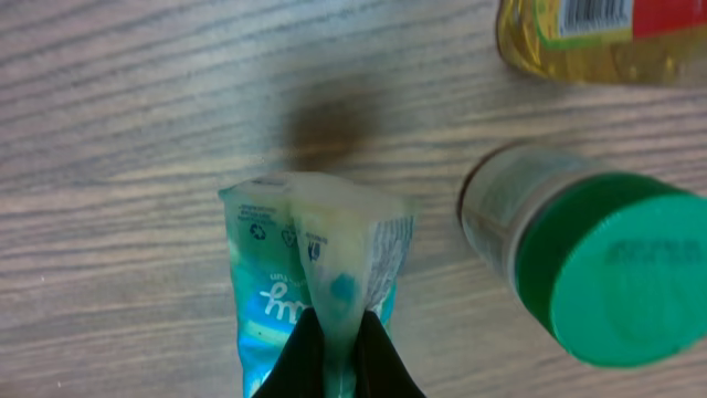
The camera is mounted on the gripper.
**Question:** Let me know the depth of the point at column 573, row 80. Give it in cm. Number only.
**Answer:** 13.1

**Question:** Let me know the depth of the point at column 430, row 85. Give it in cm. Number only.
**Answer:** 17.0

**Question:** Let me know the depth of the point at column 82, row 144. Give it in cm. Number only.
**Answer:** 16.7

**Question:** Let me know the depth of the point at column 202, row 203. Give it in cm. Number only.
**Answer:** 18.1

